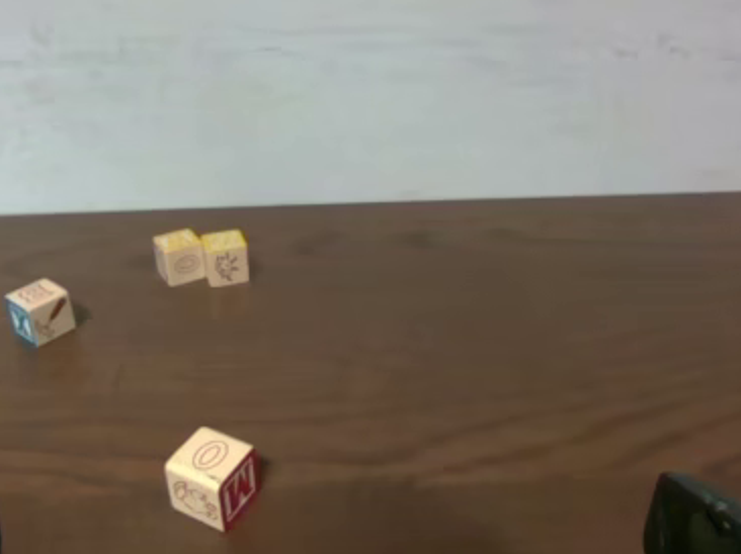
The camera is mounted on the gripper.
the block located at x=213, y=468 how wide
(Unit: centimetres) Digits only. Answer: 4.2
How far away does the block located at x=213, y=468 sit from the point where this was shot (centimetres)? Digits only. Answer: 29.0
